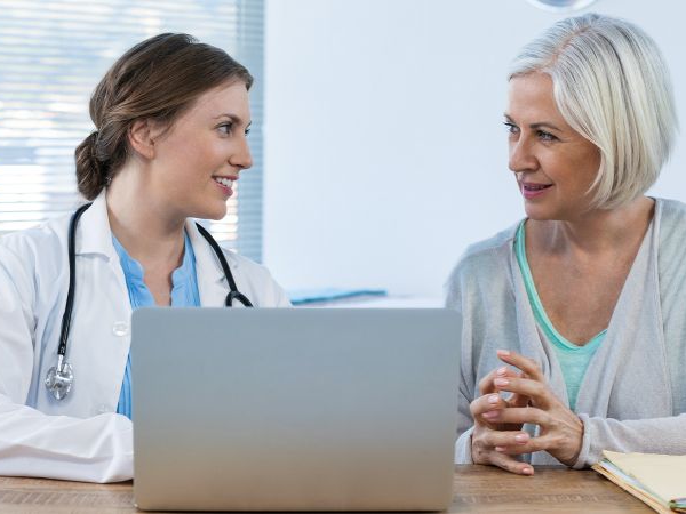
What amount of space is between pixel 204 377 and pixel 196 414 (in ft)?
0.12

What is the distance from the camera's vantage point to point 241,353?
3.49ft

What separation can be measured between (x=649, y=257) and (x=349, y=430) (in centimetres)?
80

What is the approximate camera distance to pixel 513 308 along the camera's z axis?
1776mm

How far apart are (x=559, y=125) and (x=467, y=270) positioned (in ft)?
0.95

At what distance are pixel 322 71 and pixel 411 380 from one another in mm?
2965

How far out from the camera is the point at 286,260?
13.3 ft

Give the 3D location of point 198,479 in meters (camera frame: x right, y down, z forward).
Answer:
(-0.14, 0.21, 1.09)

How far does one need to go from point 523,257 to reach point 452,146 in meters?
1.96

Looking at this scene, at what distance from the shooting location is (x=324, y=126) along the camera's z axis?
3.95 meters

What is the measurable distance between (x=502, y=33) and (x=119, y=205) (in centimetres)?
211

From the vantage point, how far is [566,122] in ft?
5.41

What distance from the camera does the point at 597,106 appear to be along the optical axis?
1624mm

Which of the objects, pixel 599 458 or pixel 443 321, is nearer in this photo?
pixel 443 321

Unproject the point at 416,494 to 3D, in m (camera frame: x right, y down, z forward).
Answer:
(0.07, 0.23, 1.11)

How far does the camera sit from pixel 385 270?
12.7 ft

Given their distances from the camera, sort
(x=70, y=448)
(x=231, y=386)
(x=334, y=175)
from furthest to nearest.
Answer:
(x=334, y=175) → (x=70, y=448) → (x=231, y=386)

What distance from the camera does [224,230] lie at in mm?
4234

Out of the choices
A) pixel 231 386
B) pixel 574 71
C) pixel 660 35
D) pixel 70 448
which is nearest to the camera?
pixel 231 386

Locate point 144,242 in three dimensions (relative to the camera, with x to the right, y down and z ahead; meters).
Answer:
(-0.31, -0.02, 1.79)

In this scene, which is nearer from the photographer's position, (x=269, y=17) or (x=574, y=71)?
(x=574, y=71)

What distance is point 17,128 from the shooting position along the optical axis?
396cm

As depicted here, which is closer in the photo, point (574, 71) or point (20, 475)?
point (20, 475)
